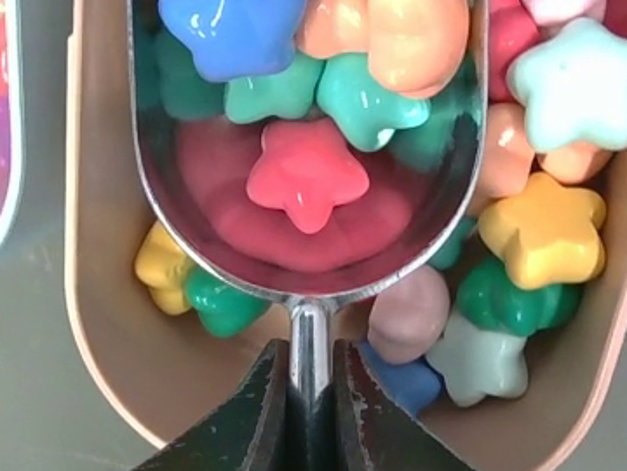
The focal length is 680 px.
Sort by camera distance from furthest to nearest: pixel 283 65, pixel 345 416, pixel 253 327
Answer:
pixel 253 327 > pixel 283 65 > pixel 345 416

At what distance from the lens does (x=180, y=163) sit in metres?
0.124

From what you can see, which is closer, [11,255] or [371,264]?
[371,264]

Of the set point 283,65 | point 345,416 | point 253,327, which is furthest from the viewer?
point 253,327

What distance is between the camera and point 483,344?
0.140 m

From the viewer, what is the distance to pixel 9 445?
203 mm

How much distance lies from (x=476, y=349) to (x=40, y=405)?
12.8cm

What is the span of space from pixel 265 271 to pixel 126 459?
0.337 feet

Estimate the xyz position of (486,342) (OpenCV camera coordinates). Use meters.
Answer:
(0.036, 0.022, 0.139)

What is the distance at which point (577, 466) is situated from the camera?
16.6 cm

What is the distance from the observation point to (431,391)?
145mm

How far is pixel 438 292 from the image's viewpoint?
0.142 meters

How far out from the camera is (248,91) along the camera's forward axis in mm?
124

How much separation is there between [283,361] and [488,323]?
0.043 meters

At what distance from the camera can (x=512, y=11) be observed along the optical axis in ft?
0.389

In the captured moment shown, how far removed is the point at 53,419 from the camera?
19.7cm

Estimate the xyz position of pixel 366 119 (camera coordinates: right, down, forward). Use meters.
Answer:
(0.010, -0.021, 0.123)

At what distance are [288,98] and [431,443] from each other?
6.7 cm

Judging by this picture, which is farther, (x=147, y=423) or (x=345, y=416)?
(x=147, y=423)

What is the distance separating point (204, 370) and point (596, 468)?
0.327 feet

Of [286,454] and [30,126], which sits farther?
[30,126]

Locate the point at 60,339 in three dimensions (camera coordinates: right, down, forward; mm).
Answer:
(-69, 29, 188)

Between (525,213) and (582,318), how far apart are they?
24 millimetres
